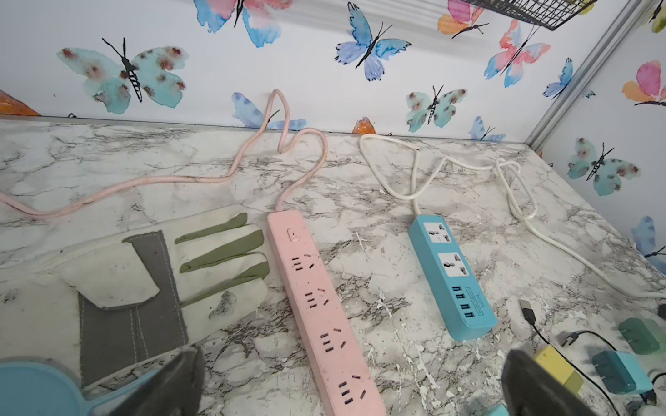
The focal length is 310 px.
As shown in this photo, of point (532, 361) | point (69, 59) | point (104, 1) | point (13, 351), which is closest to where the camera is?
point (532, 361)

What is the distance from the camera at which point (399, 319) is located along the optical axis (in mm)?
359

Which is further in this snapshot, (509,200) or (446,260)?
(509,200)

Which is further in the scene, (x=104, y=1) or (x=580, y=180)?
(x=580, y=180)

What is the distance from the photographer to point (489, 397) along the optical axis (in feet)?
1.07

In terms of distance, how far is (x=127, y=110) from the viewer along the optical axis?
0.48m

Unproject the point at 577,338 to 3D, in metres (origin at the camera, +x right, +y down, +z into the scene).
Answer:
(0.329, 0.163, 0.406)

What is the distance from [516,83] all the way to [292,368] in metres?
0.72

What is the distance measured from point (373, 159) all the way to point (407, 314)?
10.96 inches

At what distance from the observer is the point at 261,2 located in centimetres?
42.3

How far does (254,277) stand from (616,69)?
879 mm

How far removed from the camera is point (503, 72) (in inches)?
25.09

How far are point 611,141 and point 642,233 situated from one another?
0.20 meters

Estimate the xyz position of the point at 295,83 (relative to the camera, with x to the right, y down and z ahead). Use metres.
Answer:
(-0.064, -0.202, 0.520)

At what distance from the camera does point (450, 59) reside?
577 mm

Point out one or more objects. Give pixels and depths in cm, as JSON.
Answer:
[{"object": "blue power strip", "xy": [448, 279], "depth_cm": 37.6}, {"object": "pink power strip", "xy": [321, 317], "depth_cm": 30.5}, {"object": "work glove", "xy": [118, 279], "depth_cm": 30.0}]

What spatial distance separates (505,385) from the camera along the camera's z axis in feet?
0.30

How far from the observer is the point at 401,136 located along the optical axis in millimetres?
681
